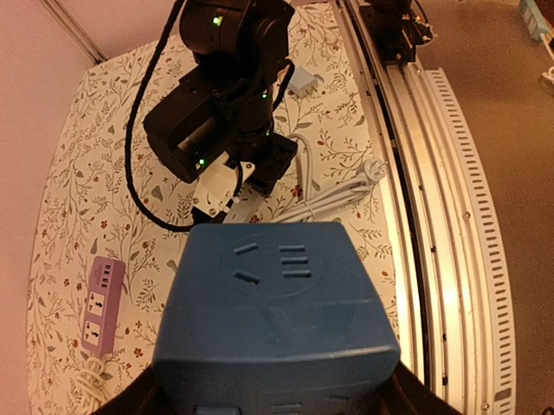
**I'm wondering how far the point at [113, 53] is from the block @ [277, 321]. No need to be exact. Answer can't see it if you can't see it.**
38 in

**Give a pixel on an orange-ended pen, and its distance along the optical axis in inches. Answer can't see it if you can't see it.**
can't see it

